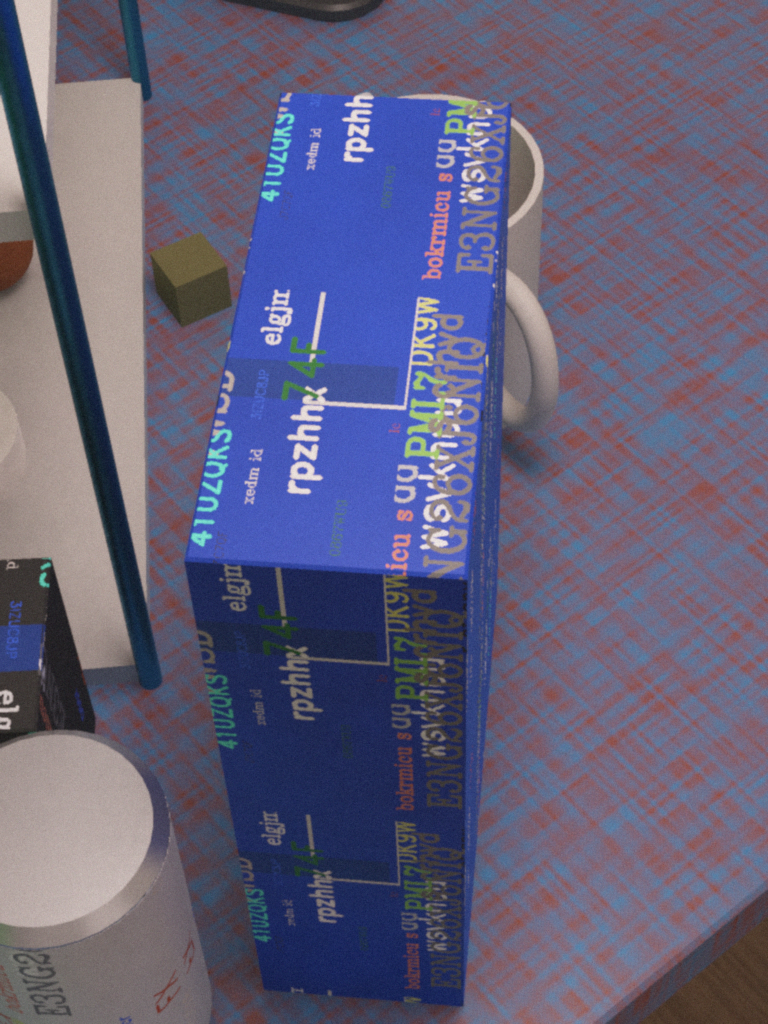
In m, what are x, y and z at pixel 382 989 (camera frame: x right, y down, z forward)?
(0.000, 0.150, 0.604)

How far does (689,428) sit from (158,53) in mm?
328

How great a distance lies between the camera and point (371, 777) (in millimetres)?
500

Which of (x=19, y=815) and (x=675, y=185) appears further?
(x=675, y=185)

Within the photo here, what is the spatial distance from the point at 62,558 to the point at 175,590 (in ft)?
0.14

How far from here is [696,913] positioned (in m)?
0.63

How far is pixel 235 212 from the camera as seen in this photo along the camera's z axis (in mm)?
837

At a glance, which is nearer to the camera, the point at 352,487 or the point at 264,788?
the point at 352,487

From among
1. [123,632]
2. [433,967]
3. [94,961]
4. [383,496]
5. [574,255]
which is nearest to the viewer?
[383,496]

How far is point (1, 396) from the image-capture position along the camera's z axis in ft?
2.41

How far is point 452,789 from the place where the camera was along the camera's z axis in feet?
1.64

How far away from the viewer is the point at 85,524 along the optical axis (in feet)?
2.36

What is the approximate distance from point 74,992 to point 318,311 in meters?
0.20

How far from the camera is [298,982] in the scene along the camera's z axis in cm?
60.6

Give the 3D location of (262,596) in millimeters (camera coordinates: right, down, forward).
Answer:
(-28, 19, 440)

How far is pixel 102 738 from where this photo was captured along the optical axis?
1.754 ft

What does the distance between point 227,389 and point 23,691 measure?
0.503 ft
